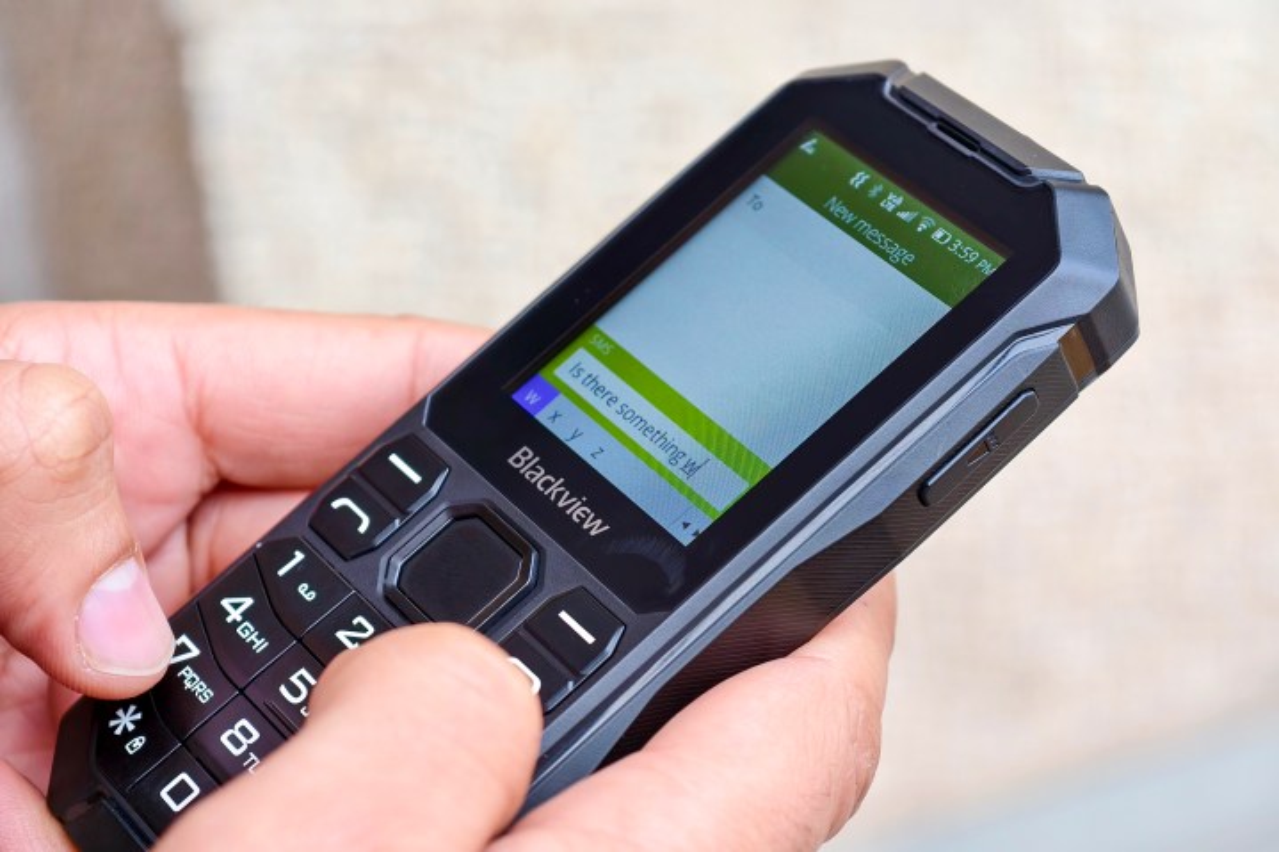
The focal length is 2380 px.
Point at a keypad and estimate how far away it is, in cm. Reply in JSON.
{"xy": [324, 621], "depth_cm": 27.6}
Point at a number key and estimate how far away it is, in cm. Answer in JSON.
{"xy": [191, 678], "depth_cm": 27.7}
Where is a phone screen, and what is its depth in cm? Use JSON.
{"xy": [753, 333], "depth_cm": 28.4}
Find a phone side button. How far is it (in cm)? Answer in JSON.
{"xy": [979, 449], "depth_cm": 26.5}
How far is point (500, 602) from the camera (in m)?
0.27
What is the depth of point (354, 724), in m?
0.23
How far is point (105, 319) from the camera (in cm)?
31.2
